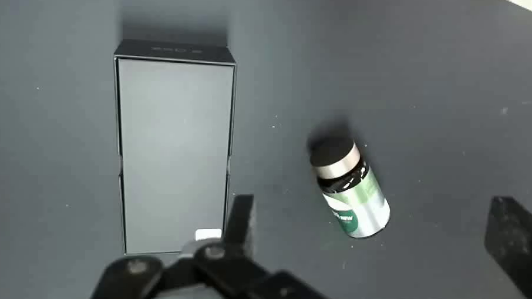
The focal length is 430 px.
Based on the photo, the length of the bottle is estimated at 12.8 cm.
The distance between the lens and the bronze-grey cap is 48.9 cm.
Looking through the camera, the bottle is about 49.4 cm away.
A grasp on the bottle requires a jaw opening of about 6.4 cm.
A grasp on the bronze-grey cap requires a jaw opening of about 5.3 cm.
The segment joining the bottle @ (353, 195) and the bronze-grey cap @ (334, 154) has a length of 5.2 cm.
